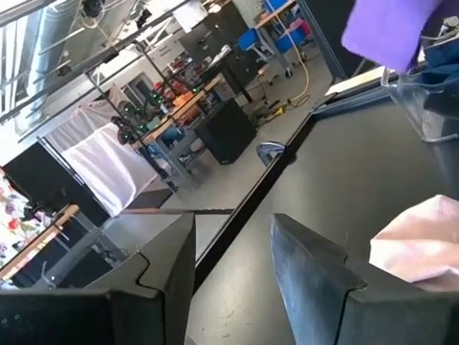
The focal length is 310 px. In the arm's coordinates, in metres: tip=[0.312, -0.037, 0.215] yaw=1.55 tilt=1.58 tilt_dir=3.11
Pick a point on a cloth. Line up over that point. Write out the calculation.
Cloth: at (430, 248)
Spot straight below the gripper: below the picture
Error right in the picture ≈ 0.092 m
Error up in the picture ≈ 0.130 m
Picture right, in the arm's axes = (cos(yaw), sin(yaw)) = (cos(1.55), sin(1.55)) = (0.021, 1.000)
Picture up, in the arm's axes = (-sin(yaw), cos(yaw)) = (-1.000, 0.021)
Move = error right * picture right + error up * picture up = 0.092 * (0.021, 1.000) + 0.130 * (-1.000, 0.021) = (-0.128, 0.095) m
Target = tip + move = (0.312, -0.037) + (-0.128, 0.095) = (0.184, 0.058) m
Distance to move = sqrt((-0.128)^2 + 0.095^2) = 0.159 m
Lined up before the move (within 0.02 m)? 0.159 >= 0.02, so no
